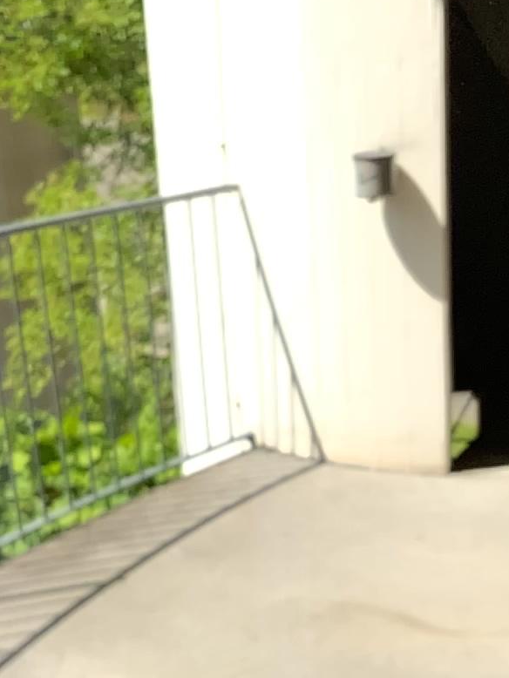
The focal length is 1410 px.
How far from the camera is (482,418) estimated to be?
2.29m

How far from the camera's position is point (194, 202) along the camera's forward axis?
3.43 feet

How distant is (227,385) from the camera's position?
3.58 feet

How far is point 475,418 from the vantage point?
2.28m

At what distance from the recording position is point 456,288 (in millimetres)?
2300

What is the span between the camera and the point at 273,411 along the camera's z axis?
44.6 inches
